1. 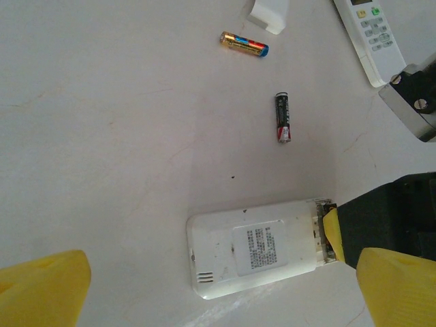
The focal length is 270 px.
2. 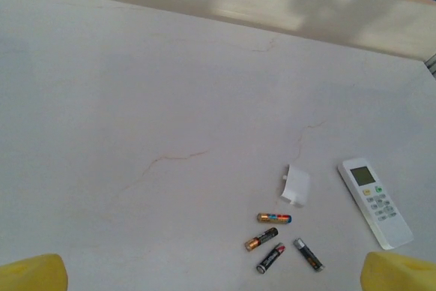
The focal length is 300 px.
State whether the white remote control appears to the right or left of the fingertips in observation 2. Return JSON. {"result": "right"}
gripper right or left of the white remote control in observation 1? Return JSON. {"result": "left"}
